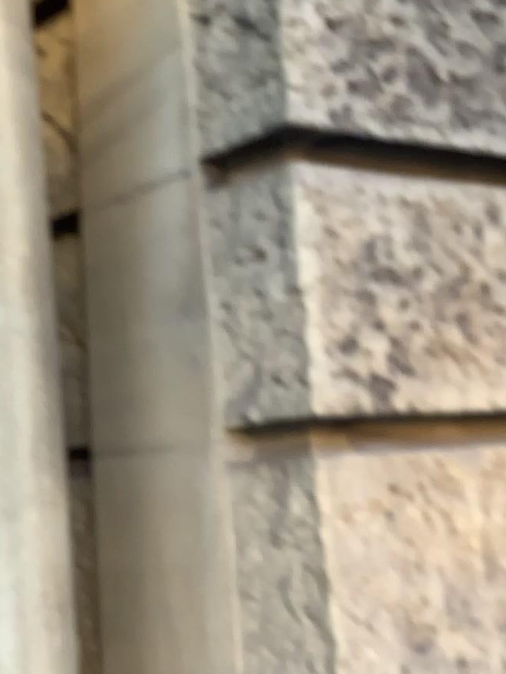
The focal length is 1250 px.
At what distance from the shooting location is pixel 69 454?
2.66 meters

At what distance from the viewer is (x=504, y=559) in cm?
234

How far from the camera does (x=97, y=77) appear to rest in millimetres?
2584

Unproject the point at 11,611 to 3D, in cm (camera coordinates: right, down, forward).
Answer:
(-37, 42, 195)

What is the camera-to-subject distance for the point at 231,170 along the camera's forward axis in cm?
226

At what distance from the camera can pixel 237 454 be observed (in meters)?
2.25

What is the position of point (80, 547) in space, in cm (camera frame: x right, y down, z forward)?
(-34, 41, 250)

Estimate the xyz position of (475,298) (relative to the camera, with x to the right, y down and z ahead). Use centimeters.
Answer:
(42, -7, 240)

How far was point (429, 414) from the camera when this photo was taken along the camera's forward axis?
92.2 inches

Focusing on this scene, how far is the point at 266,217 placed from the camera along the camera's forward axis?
2224 mm

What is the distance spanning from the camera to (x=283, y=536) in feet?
7.05

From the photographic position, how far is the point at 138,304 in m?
2.45
